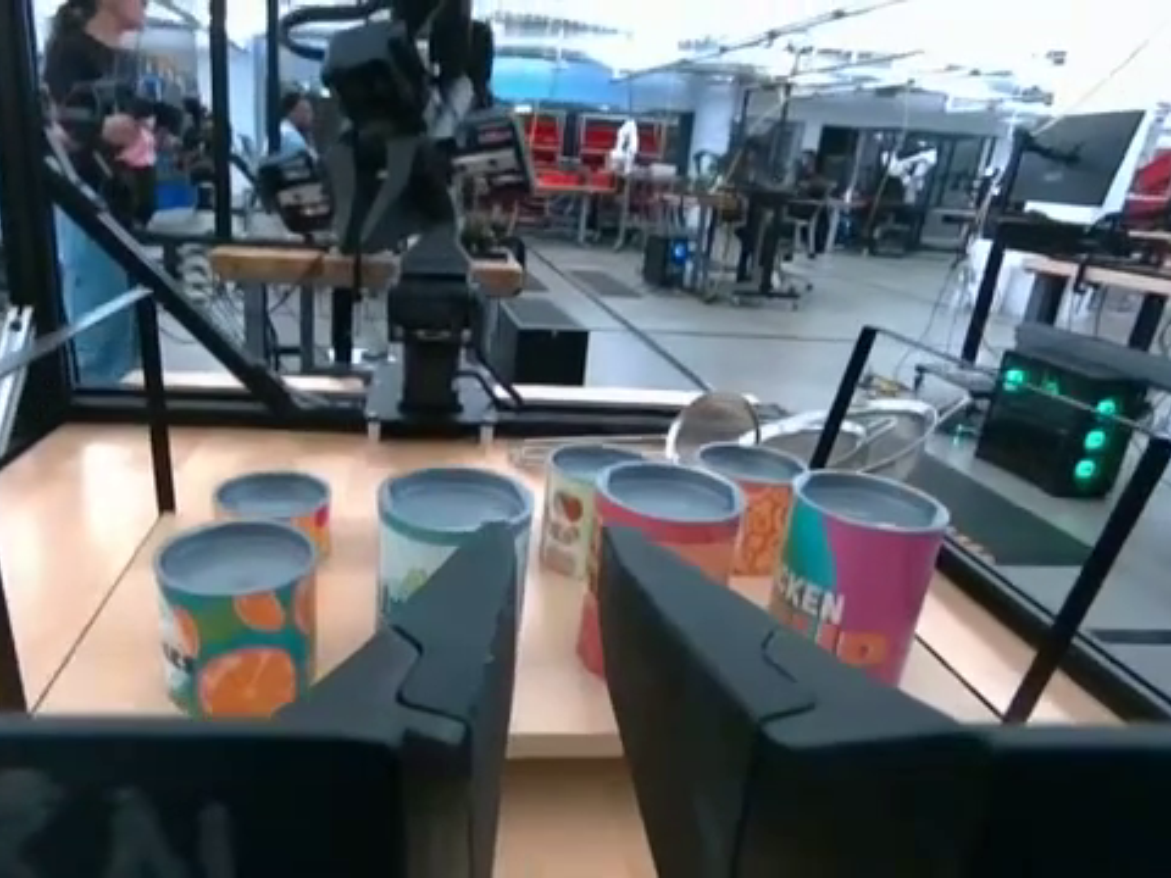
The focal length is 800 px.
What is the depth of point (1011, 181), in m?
3.125
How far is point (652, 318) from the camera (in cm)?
384.1
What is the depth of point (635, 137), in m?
4.325
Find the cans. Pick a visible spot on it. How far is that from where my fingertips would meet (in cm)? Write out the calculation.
Where the fingertips would meet: at (562, 578), depth ≈ 10.9 cm
Cans: at (237, 613), depth ≈ 29.8 cm
Forward = object depth − fingertip depth = 29.8 − 10.9 = 18.9 cm
Right of the fingertips ≈ -10.4 cm
Down from the fingertips ≈ 4.6 cm
Straight-line distance = √(forward² + right² + down²) = √(18.9² + (-10.4)² + 4.6²) = 22.1 cm
